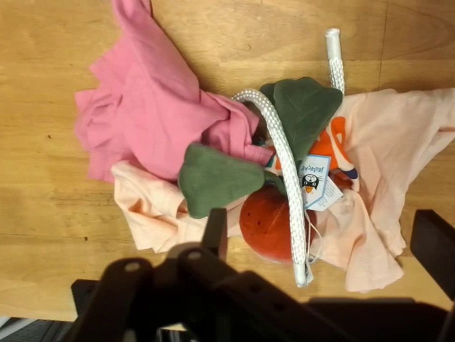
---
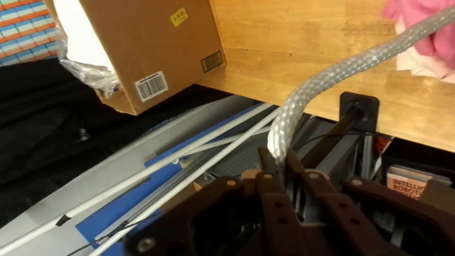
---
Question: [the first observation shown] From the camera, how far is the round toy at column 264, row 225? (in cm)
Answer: roughly 34.1cm

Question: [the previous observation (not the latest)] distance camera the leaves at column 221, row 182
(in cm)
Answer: roughly 30.6cm

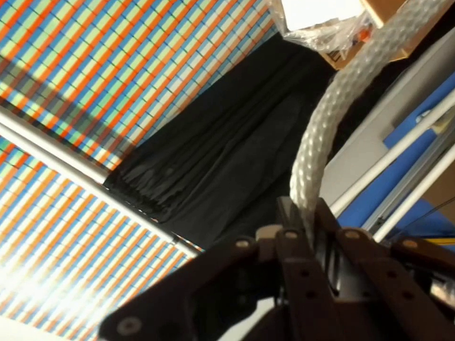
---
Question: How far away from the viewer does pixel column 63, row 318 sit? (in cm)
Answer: roughly 122.4cm

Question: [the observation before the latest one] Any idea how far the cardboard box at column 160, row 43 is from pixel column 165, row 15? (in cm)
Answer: roughly 6.4cm

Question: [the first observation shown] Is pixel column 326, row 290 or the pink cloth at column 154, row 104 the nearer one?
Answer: the pink cloth at column 154, row 104

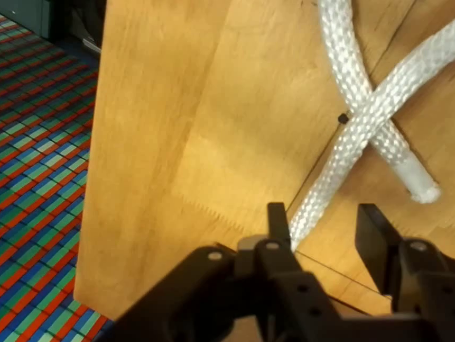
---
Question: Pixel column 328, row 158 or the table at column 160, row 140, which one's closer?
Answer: pixel column 328, row 158

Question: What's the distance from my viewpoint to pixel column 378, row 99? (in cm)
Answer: roughly 16.7cm

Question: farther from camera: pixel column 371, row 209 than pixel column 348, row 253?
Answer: no

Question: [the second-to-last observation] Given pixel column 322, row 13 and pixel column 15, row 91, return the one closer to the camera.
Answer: pixel column 322, row 13

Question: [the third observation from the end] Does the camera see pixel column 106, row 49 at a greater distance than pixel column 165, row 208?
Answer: no

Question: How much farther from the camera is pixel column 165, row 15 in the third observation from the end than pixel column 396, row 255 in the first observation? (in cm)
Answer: 20.5cm

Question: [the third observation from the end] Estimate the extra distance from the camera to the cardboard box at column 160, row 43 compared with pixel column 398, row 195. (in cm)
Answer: roughly 50.3cm

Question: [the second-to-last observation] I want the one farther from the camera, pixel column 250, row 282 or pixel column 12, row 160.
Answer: pixel column 12, row 160

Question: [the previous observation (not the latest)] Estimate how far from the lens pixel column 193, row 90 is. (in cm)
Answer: roughly 101.0cm

